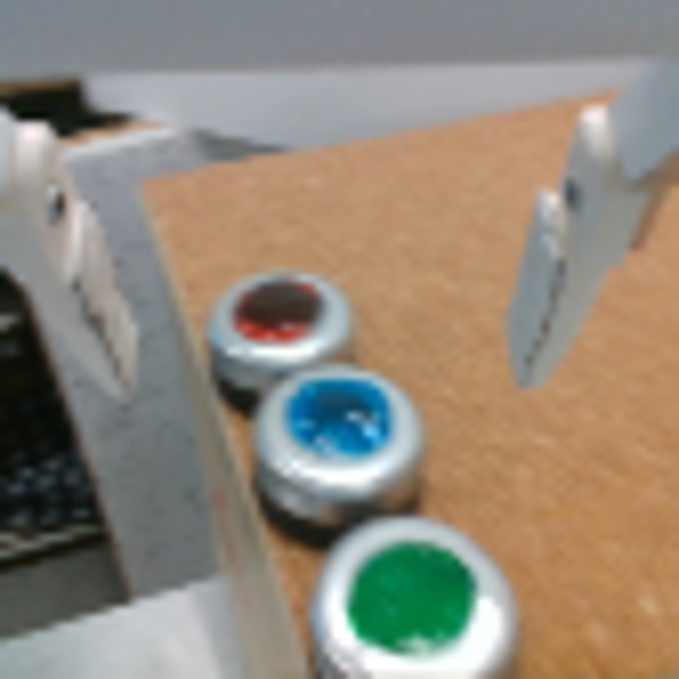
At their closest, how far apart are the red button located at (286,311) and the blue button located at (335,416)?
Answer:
Roughly 1.4 inches.
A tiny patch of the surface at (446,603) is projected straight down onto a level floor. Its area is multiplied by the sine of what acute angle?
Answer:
Roughly 81°.
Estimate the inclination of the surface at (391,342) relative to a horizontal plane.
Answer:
Roughly 0°.
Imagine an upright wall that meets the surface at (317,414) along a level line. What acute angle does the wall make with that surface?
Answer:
Roughly 71°.
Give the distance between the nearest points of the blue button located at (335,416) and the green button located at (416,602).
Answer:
Roughly 1.6 inches.
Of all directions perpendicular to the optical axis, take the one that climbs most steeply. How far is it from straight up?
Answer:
Roughly 41°.
